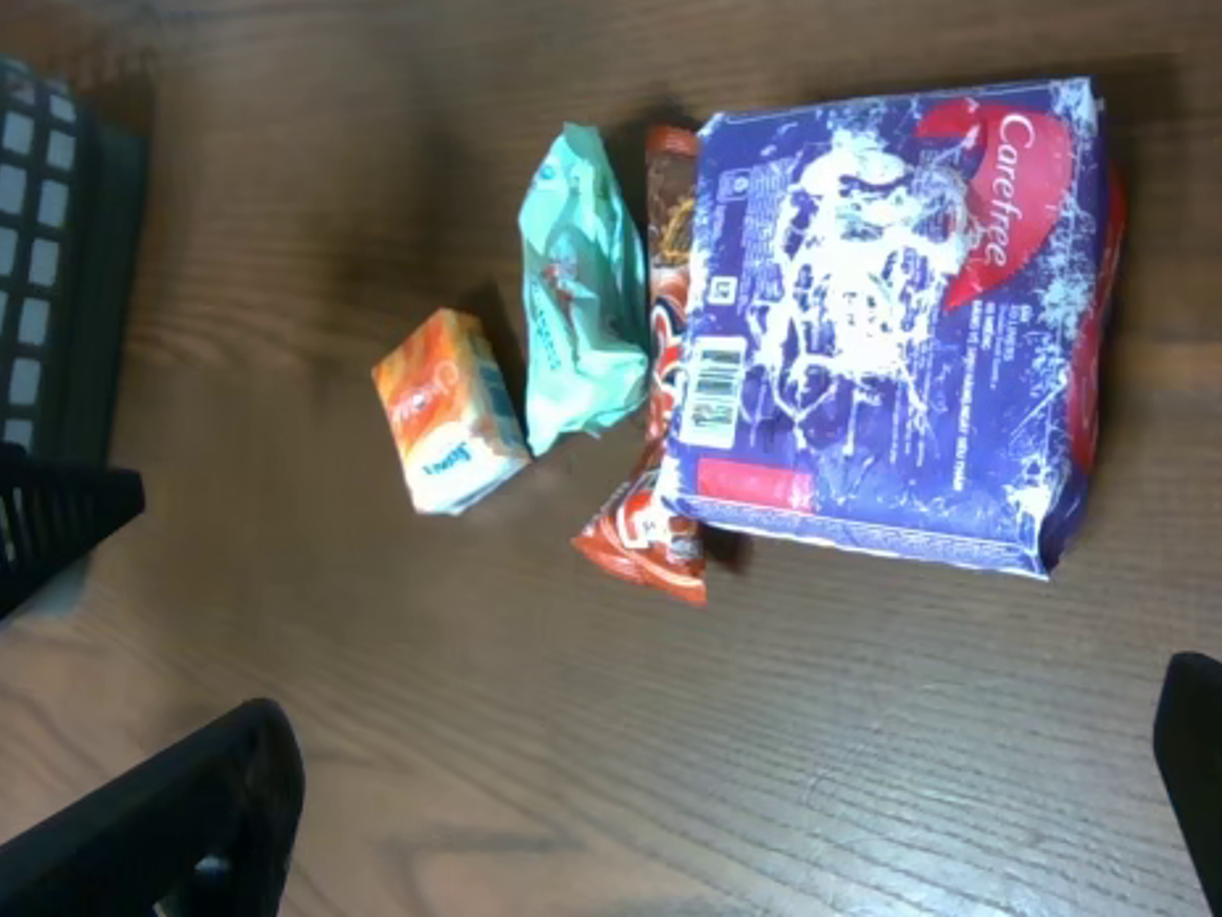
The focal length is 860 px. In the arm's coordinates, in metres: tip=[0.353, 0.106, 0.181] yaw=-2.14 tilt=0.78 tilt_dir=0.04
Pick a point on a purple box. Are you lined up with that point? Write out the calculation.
Purple box: pixel (904, 259)
Spot straight below the gripper: (1015, 658)
Offset right in the image ≈ -0.009 m
Offset up in the image ≈ 0.103 m
Image right, in the arm's axes = (cos(yaw), sin(yaw)) = (cos(-2.14), sin(-2.14)) = (-0.539, -0.842)
Image up, in the arm's axes = (-sin(yaw), cos(yaw)) = (0.842, -0.539)
Move = offset right × image right + offset up × image up = -0.009 × (-0.539, -0.842) + 0.103 × (0.842, -0.539) = (0.092, -0.048) m
New position = tip + move = (0.353, 0.106) + (0.092, -0.048) = (0.445, 0.058) m
Distance to move = √(0.092² + (-0.048)²) = 0.104 m
Lined up (within 0.02 m)? 0.104 ≥ 0.02, so no
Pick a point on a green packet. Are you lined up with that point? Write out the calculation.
Green packet: pixel (583, 254)
Spot straight below the gripper: (1015, 658)
Offset right in the image ≈ -0.137 m
Offset up in the image ≈ 0.142 m
Image right, in the arm's axes = (cos(yaw), sin(yaw)) = (cos(-2.14), sin(-2.14)) = (-0.539, -0.842)
Image up, in the arm's axes = (-sin(yaw), cos(yaw)) = (0.842, -0.539)
Move = offset right × image right + offset up × image up = -0.137 × (-0.539, -0.842) + 0.142 × (0.842, -0.539) = (0.193, 0.039) m
New position = tip + move = (0.353, 0.106) + (0.193, 0.039) = (0.546, 0.145) m
Distance to move = √(0.193² + 0.039²) = 0.197 m
Lined up (within 0.02 m)? 0.197 ≥ 0.02, so no
